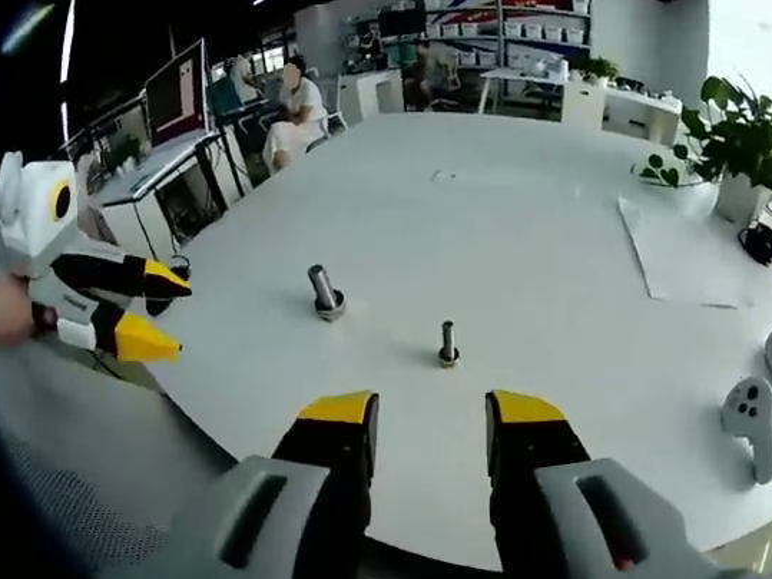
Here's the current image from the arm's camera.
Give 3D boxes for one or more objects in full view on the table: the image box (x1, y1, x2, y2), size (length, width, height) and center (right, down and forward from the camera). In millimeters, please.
metal bolt: [308, 264, 338, 310], [17, 17, 67], [-67, 7, 336] mm

